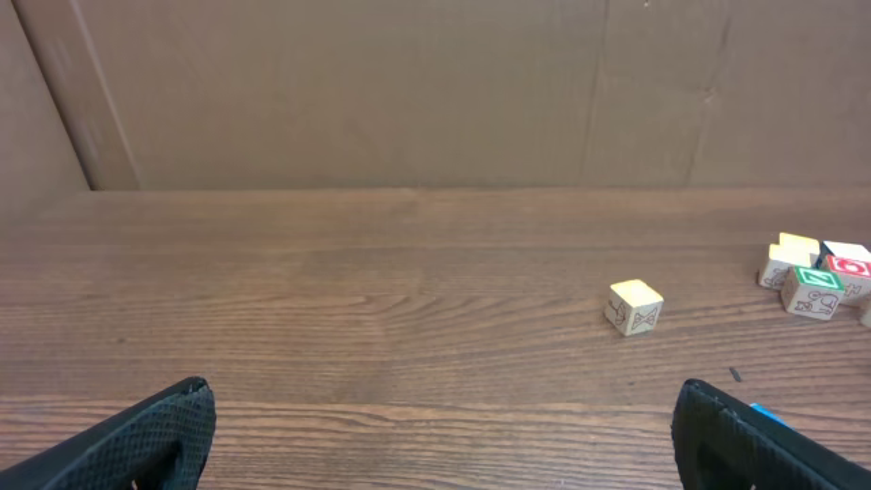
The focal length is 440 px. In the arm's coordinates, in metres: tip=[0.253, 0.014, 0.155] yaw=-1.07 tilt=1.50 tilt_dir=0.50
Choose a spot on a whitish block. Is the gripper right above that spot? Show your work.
Whitish block: pixel (784, 257)
Spot straight below the gripper: below the image
Gap right in the image ≈ 0.299 m
Gap up in the image ≈ 0.258 m
Image right, in the arm's axes = (cos(yaw), sin(yaw)) = (cos(-1.07), sin(-1.07)) = (0.480, -0.877)
Image up, in the arm's axes = (-sin(yaw), cos(yaw)) = (0.877, 0.480)
Move = gap right × image right + gap up × image up = 0.299 × (0.480, -0.877) + 0.258 × (0.877, 0.480) = (0.370, -0.138) m
Goal = tip + move = (0.253, 0.014) + (0.370, -0.138) = (0.623, -0.124) m
Length of the move = √(0.370² + (-0.138)²) = 0.395 m
Lined up (within 0.02 m)? 0.395 ≥ 0.02, so no
